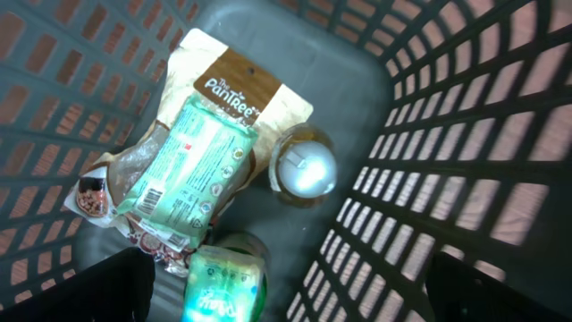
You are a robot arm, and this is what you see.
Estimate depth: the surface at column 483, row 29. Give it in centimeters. 18 centimeters, roughly.
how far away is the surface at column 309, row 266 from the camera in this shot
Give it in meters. 0.30 meters, roughly.
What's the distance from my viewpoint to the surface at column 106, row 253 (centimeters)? 31 centimeters from the camera.
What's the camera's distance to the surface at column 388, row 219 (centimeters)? I'd say 21 centimeters.
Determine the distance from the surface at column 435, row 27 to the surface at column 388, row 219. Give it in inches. They're about 6 inches apart.
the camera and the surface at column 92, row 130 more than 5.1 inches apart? Yep
